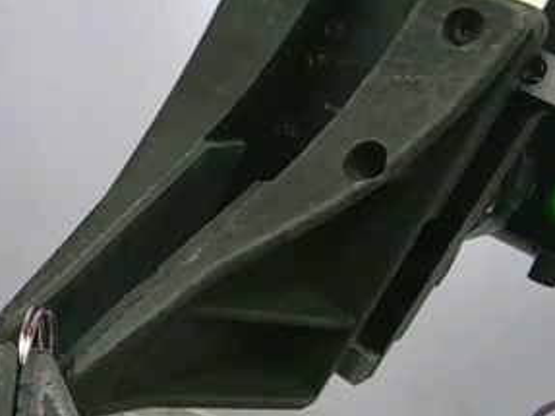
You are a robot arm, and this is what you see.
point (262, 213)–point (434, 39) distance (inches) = 2
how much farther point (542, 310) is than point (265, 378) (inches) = 23
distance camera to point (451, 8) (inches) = 7
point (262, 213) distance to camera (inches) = 7
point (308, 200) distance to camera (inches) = 7
